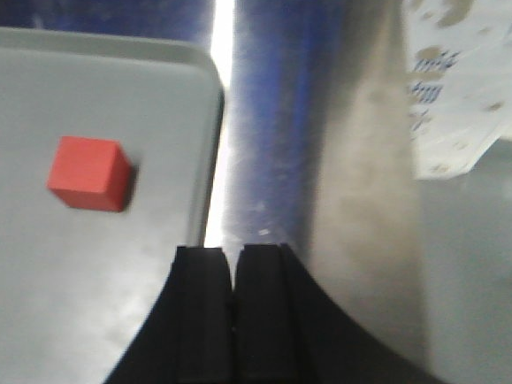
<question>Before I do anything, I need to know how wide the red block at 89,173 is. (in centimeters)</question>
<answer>I'd estimate 5.0cm.</answer>
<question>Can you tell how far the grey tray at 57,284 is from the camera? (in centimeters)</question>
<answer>Looks like 26.2cm.</answer>
